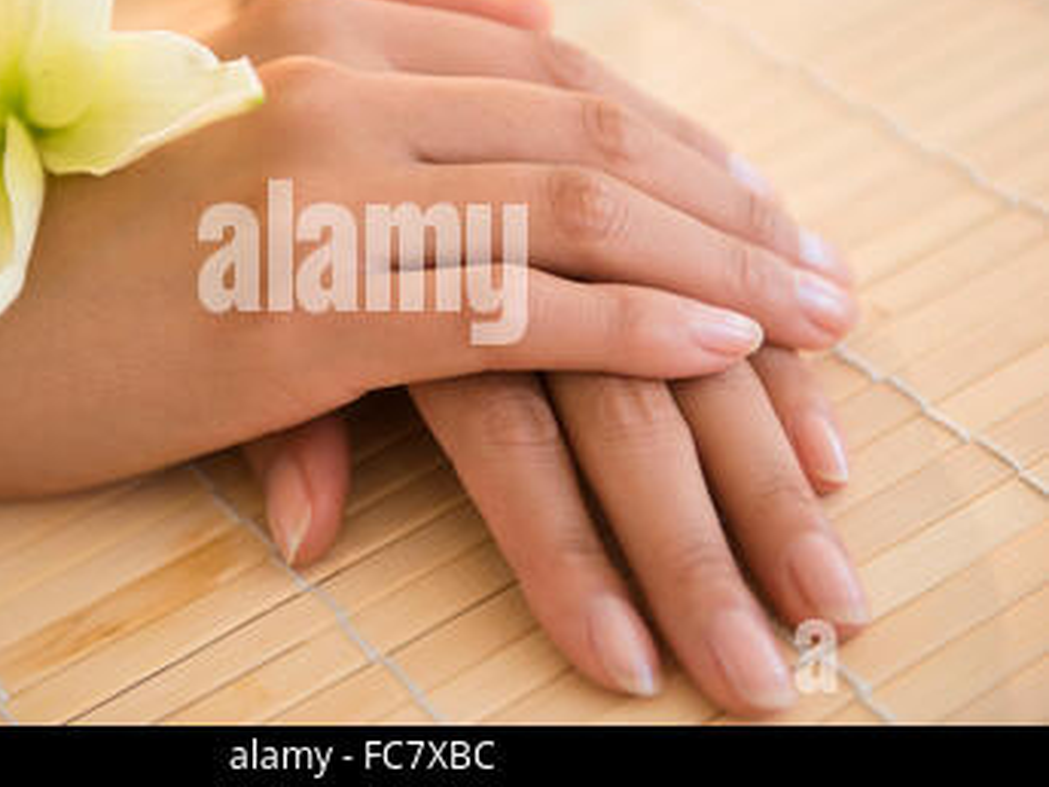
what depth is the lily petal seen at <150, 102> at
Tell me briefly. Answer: Maybe 43.5 cm.
